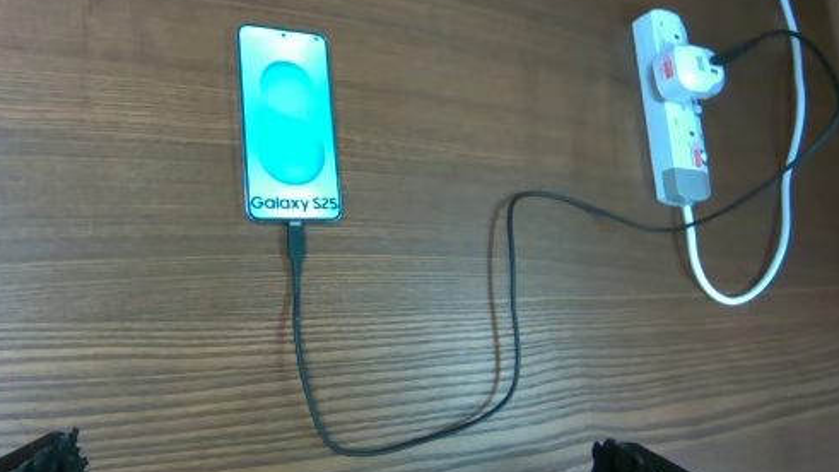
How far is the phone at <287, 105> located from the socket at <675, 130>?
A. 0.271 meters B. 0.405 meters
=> B. 0.405 meters
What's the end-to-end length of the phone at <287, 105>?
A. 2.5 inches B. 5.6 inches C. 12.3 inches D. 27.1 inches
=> B. 5.6 inches
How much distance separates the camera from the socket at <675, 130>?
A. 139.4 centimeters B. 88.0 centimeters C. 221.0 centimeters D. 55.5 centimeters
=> D. 55.5 centimeters
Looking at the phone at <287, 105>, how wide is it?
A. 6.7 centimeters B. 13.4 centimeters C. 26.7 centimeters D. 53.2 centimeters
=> A. 6.7 centimeters
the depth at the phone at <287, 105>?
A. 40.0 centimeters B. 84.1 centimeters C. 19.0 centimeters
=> A. 40.0 centimeters
